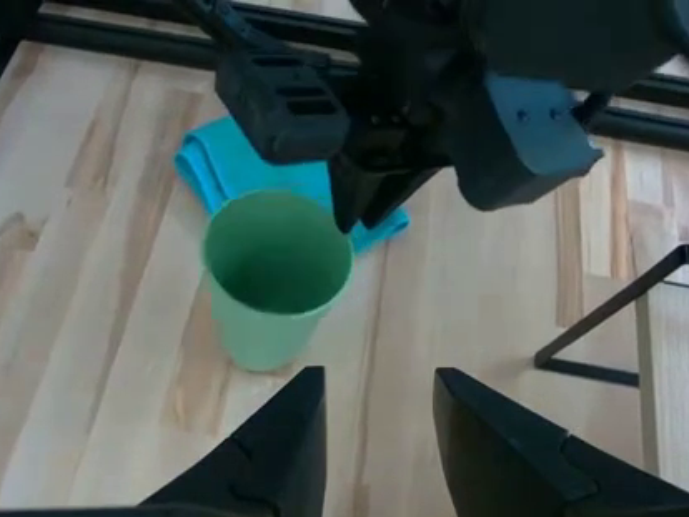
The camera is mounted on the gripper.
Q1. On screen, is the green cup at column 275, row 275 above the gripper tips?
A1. yes

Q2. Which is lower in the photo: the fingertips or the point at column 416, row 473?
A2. the point at column 416, row 473

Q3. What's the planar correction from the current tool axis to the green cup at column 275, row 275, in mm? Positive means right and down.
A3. -60, 64

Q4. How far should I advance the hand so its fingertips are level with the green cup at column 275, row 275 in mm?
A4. 273

